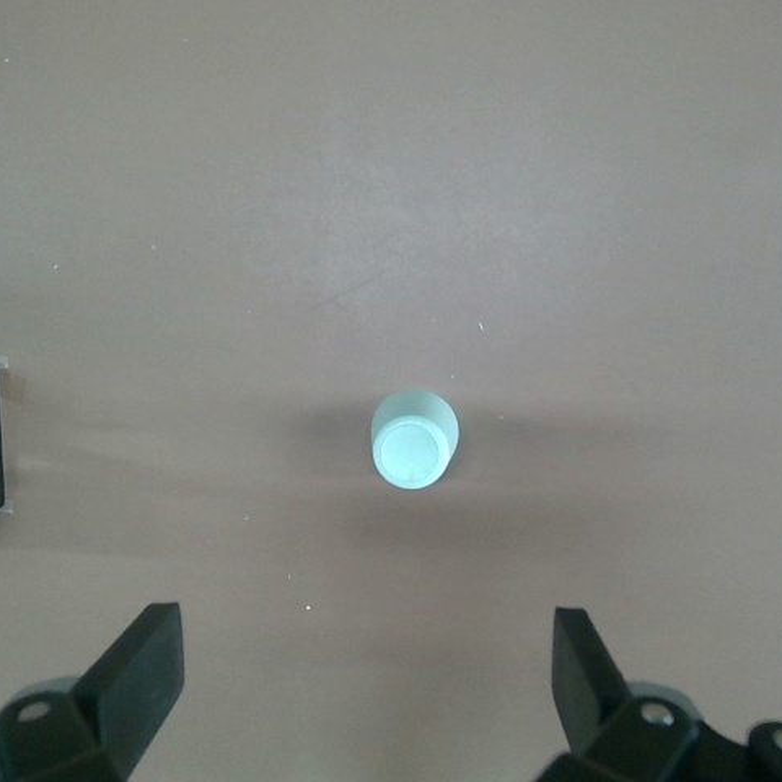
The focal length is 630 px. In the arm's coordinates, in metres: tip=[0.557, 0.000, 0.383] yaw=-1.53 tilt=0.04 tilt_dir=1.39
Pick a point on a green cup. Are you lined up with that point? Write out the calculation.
Green cup: at (412, 442)
Spot straight below the gripper: (415, 430)
Offset right in the picture ≈ -0.002 m
Offset up in the picture ≈ -0.009 m
Picture right, in the arm's axes = (cos(yaw), sin(yaw)) = (cos(-1.53), sin(-1.53)) = (0.041, -0.999)
Picture up, in the arm's axes = (-sin(yaw), cos(yaw)) = (0.999, 0.041)
Move = offset right × picture right + offset up × picture up = -0.002 × (0.041, -0.999) + (-0.009) × (0.999, 0.041) = (-0.009, 0.002) m
Goal = tip + move = (0.557, 0.000) + (-0.009, 0.002) = (0.548, 0.002) m
Length of the move = √((-0.009)² + 0.002²) = 0.009 m
Lined up (within 0.02 m)? 0.009 < 0.02, so yes
